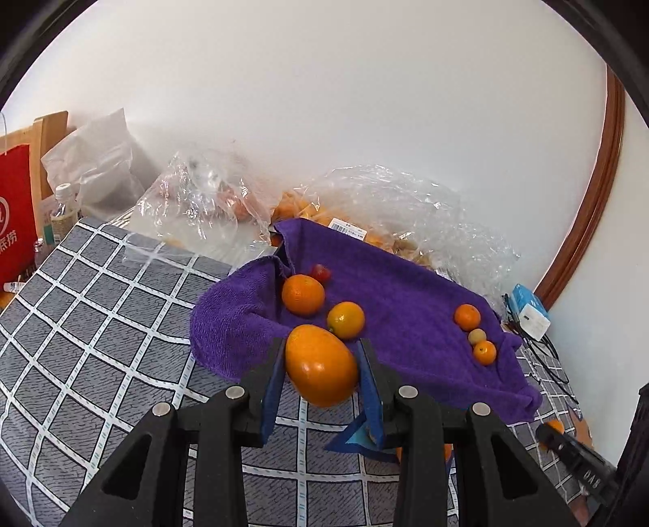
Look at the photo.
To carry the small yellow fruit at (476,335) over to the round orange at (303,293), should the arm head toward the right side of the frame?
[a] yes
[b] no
b
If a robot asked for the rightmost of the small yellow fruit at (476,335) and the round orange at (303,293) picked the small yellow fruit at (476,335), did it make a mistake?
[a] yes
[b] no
b
